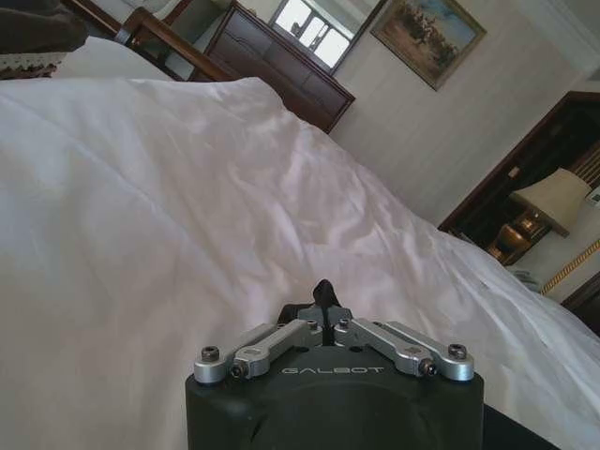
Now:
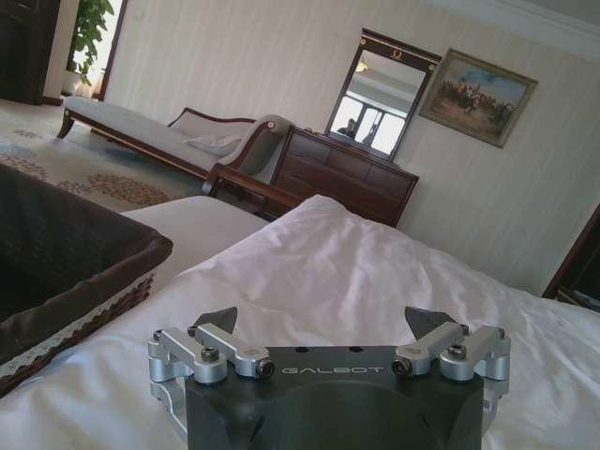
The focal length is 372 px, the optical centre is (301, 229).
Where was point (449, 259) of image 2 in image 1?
[375, 176]
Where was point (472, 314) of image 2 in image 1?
[396, 222]
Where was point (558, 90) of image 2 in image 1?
[500, 46]
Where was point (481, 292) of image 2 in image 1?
[400, 209]
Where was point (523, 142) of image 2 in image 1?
[456, 90]
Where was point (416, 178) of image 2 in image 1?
[352, 99]
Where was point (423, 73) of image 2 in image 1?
out of view
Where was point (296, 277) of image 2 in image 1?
[239, 134]
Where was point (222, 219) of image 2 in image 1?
[141, 75]
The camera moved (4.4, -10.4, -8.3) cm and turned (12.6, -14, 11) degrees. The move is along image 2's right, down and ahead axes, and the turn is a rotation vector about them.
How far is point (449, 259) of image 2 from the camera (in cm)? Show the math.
Same point in image 1: (375, 176)
Lens distortion: small
Without the rotation = (375, 176) rotated by (-12.6, 14, -11) degrees = (470, 234)
Shift in y = 234 - 259 = -25 px
Pixels from centre = 234 - 229 = 5 px
Depth = (focal length * move down - pixels from centre * move ahead) / shift = (372 * (-10.4) - 5 * (-8.3)) / (-25) = (-3868.8 - (-41.5)) / (-25) = -3827.3 / (-25) = 153.1 cm
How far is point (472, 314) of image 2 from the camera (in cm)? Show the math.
Same point in image 1: (396, 222)
Lens distortion: small
Without the rotation = (396, 222) rotated by (-12.6, 14, -11) degrees = (508, 278)
Shift in x = 508 - 472 = 36 px
Pixels from centre = 508 - 301 = 207 px
Depth = (focal length * move right - pixels from centre * move ahead) / shift = (372 * 4.4 - 207 * (-8.3)) / 36 = (1636.8 - (-1718.1)) / 36 = 3354.9 / 36 = 93.2 cm
